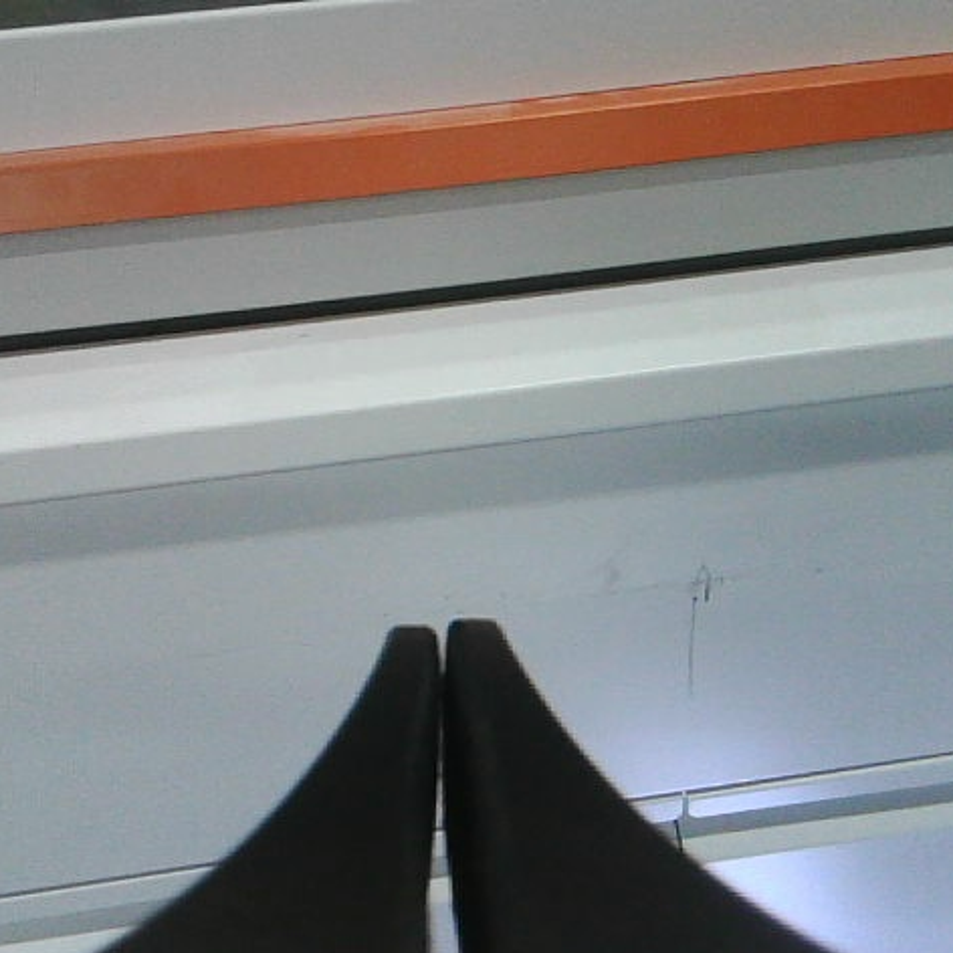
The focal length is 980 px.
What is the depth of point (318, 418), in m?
0.31
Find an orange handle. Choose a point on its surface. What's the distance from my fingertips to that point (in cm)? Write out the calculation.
Where the fingertips would meet: at (442, 686), depth ~ 12.0 cm
Orange handle: at (467, 146), depth ~ 31.7 cm
Forward = object depth - fingertip depth = 31.7 - 12.0 = 19.7 cm
Right of the fingertips ~ 0.8 cm
Down from the fingertips ~ -12.5 cm
Total distance = sqrt(forward**2 + right**2 + down**2) = sqrt(19.7**2 + 0.8**2 + (-12.5)**2) = 23.3 cm
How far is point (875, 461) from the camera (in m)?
0.35
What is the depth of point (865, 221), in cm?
36.3
